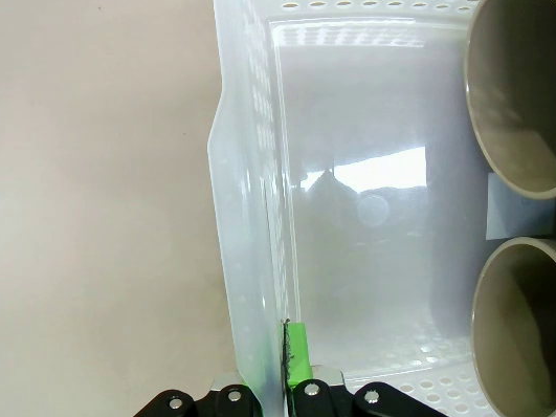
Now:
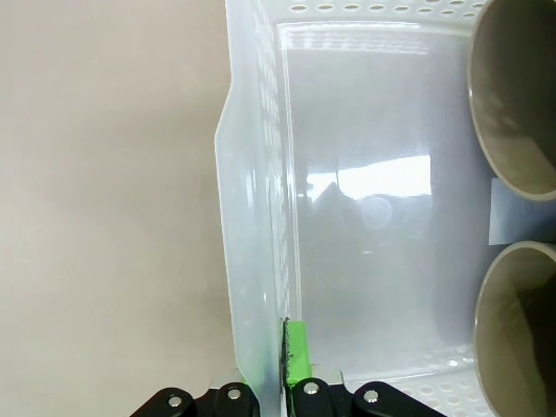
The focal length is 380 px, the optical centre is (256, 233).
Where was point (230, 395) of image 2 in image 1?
on the gripper
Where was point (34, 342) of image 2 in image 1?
out of view
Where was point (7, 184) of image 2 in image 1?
out of view
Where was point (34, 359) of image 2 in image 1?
out of view
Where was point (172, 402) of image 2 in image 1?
on the gripper
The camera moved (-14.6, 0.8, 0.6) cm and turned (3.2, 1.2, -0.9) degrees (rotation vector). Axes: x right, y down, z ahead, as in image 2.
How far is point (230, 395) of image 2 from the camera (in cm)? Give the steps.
Same point in image 1: it moves with the camera, so can't triangulate
Estimated depth ≈ 10.9 cm
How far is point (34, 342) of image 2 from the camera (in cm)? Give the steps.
Same point in image 1: out of view, so can't triangulate
Estimated depth ≈ 20.8 cm
